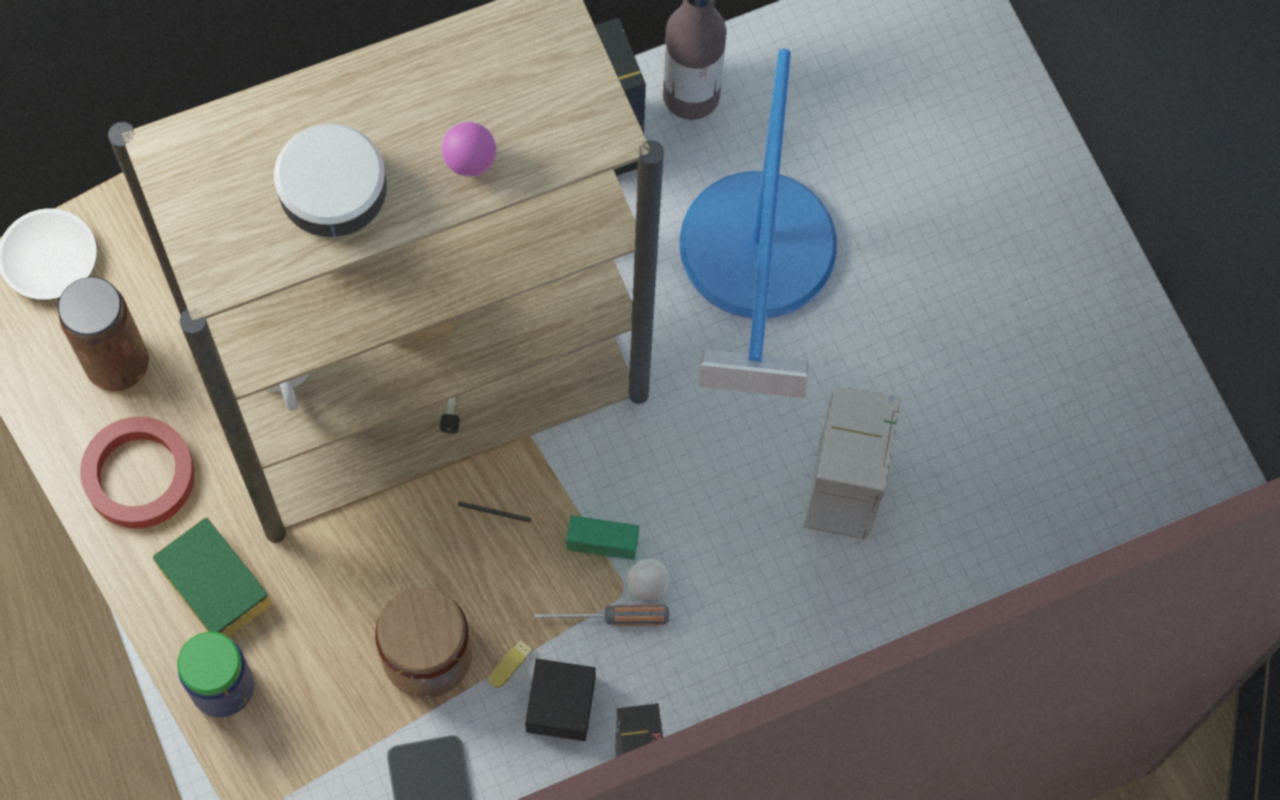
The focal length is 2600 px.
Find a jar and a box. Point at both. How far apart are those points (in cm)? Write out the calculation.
Jar: pixel (103, 333), depth ≈ 243.7 cm
Box: pixel (560, 699), depth ≈ 243.5 cm
Offset in the image plane ≈ 54.8 cm
Depth offset = 243.7 - 243.5 = 0.2 cm
Distance = √(offset in the image plane² + depth offset²) = √(54.8² + 0.2²) = 54.8 cm
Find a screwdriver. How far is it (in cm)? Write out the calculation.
Location: (626, 615)
Opposite edges: (540, 615), (668, 615)
Apparent size = 668 - 540 = 128 px
Real size ≈ 12.3 cm
Depth = focal length × real size / apparent size = 2600 × 12.3 / 128 = 249.8 cm
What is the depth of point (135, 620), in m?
2.496
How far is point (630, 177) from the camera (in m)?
2.664
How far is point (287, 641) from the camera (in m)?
2.492
